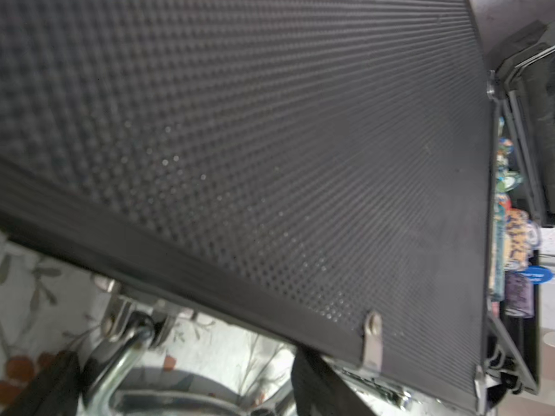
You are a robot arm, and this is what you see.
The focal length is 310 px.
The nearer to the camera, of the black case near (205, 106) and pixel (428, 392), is the black case near (205, 106).
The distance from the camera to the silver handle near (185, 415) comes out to 11cm.
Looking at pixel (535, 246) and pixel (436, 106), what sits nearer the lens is pixel (436, 106).
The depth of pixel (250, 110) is 7cm.
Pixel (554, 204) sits 54cm from the camera.
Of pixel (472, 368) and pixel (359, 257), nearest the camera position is pixel (359, 257).
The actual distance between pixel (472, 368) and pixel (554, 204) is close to 46cm.
